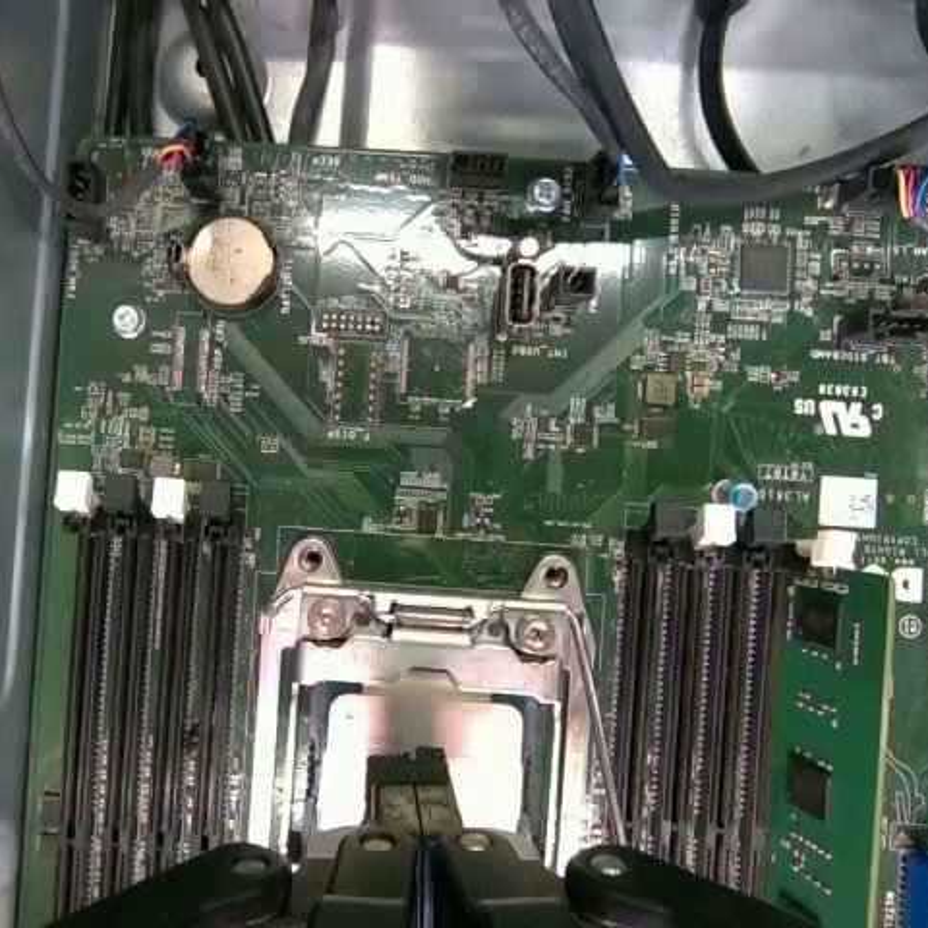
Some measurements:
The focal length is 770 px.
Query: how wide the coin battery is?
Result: 0.020 m
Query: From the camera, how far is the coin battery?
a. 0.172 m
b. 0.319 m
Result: a
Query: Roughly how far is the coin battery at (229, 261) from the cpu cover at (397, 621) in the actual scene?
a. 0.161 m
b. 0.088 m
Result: b
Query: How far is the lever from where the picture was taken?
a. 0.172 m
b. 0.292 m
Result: a
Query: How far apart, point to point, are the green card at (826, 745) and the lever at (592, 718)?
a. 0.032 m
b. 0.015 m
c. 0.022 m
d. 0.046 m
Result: d
